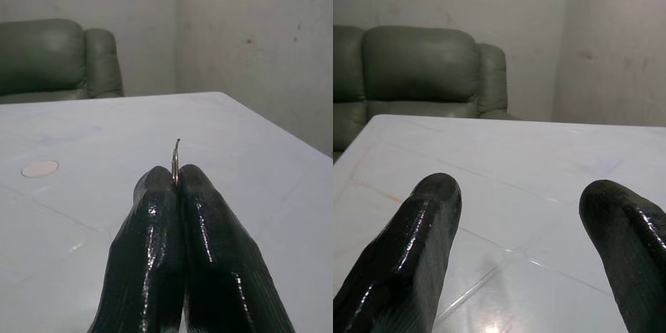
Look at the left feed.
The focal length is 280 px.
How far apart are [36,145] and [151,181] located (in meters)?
0.421

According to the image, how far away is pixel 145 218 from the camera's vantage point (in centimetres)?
6.7

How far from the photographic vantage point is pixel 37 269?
0.220 meters

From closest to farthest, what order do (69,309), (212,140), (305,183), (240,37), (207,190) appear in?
(207,190) → (69,309) → (305,183) → (212,140) → (240,37)

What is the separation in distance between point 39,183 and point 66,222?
97 millimetres

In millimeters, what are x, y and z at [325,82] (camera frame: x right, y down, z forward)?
(302, -161, 558)

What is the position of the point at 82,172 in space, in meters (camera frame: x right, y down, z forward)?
(-0.111, 0.008, 0.363)

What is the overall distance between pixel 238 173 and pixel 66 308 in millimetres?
249

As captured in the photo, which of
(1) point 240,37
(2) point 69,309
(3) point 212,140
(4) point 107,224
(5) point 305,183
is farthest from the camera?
(1) point 240,37

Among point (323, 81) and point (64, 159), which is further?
point (323, 81)

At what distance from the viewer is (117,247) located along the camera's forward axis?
0.211 feet

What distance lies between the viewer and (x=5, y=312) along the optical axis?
187 millimetres

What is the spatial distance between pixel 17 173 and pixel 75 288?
21.8 centimetres

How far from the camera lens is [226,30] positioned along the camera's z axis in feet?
2.962

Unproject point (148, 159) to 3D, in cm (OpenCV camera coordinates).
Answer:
(-2.6, -1.0, 39.8)

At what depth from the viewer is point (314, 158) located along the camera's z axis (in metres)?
0.397

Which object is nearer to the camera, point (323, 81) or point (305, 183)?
point (305, 183)

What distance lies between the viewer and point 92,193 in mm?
319

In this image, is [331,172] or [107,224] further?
[331,172]

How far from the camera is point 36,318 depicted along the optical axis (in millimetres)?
183

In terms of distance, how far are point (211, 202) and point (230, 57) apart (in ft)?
3.041

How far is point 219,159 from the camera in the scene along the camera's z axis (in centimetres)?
39.5

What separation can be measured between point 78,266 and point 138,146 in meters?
0.246
